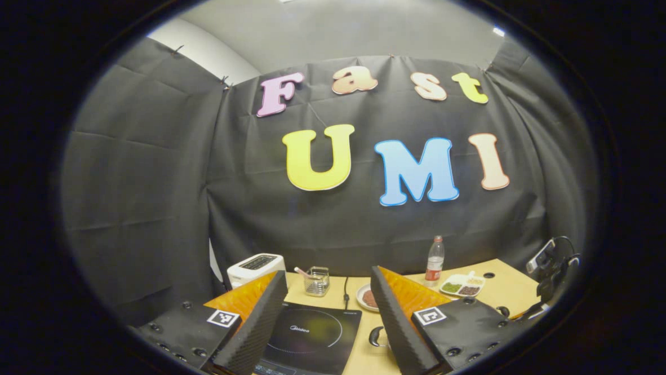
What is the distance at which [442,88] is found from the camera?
0.77 m

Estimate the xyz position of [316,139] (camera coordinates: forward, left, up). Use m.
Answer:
(0.859, 0.080, 0.273)

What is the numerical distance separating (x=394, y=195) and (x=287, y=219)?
0.52 meters

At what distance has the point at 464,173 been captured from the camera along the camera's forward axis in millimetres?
698

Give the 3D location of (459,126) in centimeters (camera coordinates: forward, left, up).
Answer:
(72.7, -67.1, 36.8)

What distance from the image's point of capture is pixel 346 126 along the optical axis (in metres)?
0.84

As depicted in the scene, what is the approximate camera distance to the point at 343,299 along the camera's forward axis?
1.749 ft

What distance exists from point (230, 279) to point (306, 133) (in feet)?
2.64

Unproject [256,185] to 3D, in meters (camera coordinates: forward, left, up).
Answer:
(0.879, 0.397, 0.012)

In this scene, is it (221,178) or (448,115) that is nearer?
(448,115)

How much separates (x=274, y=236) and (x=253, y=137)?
632 millimetres

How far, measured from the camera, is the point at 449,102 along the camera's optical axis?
0.75 m

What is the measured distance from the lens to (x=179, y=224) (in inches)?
26.35

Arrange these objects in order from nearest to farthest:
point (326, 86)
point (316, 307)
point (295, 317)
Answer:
point (295, 317), point (316, 307), point (326, 86)

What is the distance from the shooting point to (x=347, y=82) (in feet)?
2.90

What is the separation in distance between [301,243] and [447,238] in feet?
2.28

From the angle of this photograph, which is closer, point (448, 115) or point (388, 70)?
point (448, 115)

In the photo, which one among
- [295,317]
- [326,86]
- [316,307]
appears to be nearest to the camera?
[295,317]

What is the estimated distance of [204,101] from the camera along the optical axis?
90.5 cm

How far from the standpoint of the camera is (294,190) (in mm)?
842

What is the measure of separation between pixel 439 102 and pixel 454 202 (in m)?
0.61

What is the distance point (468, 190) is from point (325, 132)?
77.1cm

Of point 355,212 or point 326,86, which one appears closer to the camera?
point 355,212
